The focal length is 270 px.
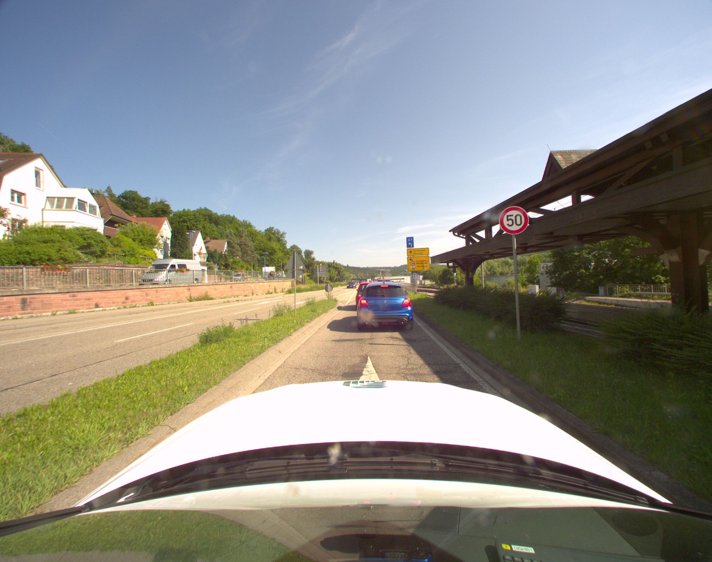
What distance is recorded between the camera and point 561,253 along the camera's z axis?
3268 centimetres

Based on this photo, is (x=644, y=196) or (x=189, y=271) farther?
(x=189, y=271)

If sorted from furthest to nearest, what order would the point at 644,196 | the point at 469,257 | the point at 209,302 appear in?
the point at 209,302
the point at 469,257
the point at 644,196

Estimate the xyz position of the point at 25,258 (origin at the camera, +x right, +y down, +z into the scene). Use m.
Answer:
(-20.65, -1.26, 16.42)

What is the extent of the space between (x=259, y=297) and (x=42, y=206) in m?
21.4

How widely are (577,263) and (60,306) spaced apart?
45.9 metres

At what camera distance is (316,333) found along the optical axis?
26.1 feet

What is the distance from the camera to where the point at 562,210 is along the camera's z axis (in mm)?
6071

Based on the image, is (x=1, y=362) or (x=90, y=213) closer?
(x=1, y=362)

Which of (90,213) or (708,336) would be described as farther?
(90,213)

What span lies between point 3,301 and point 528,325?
1953 centimetres

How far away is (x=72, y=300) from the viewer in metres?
13.3

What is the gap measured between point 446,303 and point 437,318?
461 cm

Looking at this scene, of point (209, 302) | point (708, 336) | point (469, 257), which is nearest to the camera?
point (708, 336)

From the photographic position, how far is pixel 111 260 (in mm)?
22163

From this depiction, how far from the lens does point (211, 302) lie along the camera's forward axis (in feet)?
62.6

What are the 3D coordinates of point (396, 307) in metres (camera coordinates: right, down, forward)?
(1.07, 0.83, 7.97)

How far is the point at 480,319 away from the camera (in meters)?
8.70

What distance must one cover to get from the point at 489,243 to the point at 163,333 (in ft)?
37.7

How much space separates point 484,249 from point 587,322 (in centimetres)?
610

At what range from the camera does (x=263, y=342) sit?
5.95 m

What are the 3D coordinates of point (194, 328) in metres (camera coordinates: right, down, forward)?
(-5.65, 1.66, 9.05)

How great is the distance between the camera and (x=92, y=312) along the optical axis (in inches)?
532
